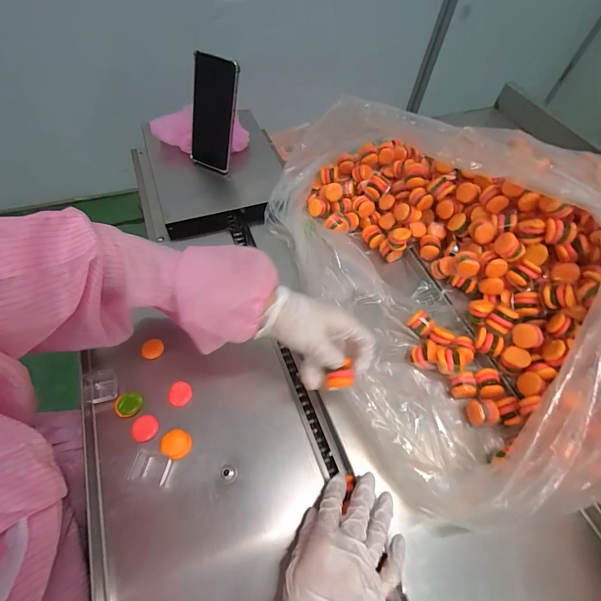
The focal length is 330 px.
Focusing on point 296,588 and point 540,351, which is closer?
point 296,588

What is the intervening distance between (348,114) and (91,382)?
1.655 feet

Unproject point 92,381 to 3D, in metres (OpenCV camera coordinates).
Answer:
(-0.251, 0.098, 0.393)

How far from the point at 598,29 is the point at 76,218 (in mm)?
2709

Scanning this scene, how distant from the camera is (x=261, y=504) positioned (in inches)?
13.79

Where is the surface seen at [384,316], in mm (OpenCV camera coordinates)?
(116, 23, 451)

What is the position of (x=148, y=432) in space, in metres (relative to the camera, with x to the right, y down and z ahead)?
(-0.172, 0.149, 0.370)

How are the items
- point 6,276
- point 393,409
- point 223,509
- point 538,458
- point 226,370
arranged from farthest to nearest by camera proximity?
point 226,370
point 393,409
point 223,509
point 538,458
point 6,276

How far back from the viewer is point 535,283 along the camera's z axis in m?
0.438

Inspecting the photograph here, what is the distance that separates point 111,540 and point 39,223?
313 mm

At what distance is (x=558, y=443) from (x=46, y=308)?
46.4cm

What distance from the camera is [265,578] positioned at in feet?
1.048

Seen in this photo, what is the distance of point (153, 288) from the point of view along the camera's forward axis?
12.14 inches

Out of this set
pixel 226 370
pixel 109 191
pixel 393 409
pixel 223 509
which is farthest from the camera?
pixel 109 191

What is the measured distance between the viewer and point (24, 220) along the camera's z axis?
0.900ft

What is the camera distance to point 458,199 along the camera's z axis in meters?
0.498

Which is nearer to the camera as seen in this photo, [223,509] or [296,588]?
[296,588]

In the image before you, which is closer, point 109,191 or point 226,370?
point 226,370

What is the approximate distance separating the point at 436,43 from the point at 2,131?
183.1 centimetres

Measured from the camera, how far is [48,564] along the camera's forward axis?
24.2cm

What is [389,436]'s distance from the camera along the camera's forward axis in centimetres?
35.2

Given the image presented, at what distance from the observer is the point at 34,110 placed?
0.625 metres

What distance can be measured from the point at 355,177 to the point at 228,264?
385 mm
